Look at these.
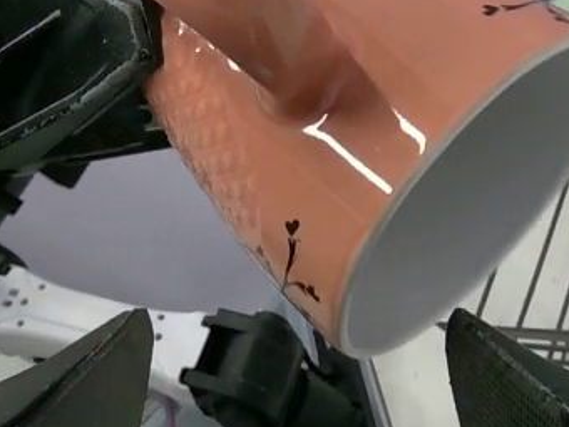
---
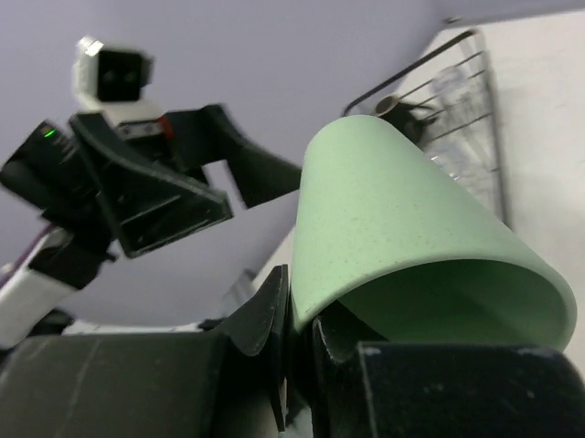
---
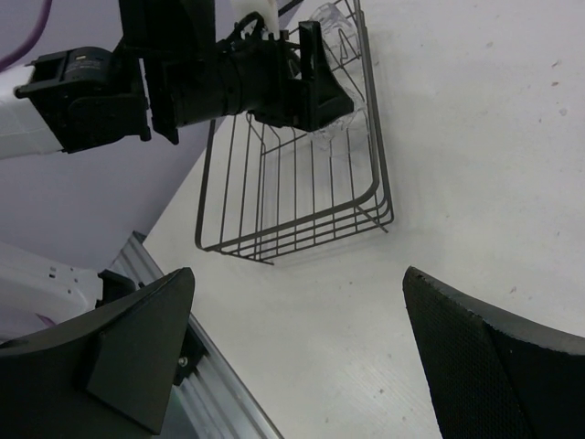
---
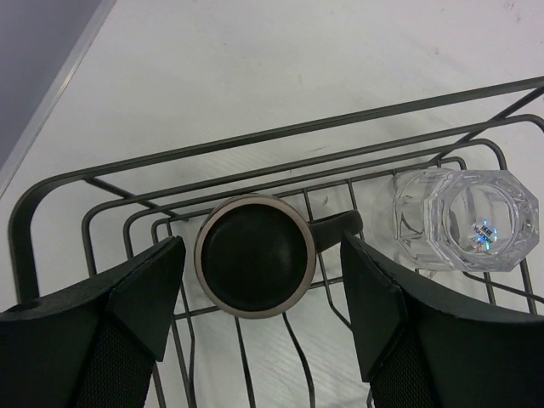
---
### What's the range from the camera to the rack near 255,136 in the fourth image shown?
4.9 inches

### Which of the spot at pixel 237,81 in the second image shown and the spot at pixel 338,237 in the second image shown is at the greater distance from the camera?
the spot at pixel 237,81 in the second image shown

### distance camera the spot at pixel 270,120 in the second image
29.0 inches

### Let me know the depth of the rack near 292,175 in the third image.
22.4 inches

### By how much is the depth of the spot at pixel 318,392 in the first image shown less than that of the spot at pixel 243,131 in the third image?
7.3 inches

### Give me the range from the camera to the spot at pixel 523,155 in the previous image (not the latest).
14.5 inches

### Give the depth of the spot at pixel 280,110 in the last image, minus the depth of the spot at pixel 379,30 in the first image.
4.9 inches

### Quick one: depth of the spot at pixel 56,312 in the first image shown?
20.6 inches

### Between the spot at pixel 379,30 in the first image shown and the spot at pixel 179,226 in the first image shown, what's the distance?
26.8 inches

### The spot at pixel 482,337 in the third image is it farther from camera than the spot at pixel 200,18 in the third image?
no

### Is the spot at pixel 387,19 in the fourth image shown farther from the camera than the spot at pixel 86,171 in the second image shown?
no

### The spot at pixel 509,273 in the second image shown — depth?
4.7 inches

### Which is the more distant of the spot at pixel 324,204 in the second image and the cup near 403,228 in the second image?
the spot at pixel 324,204 in the second image

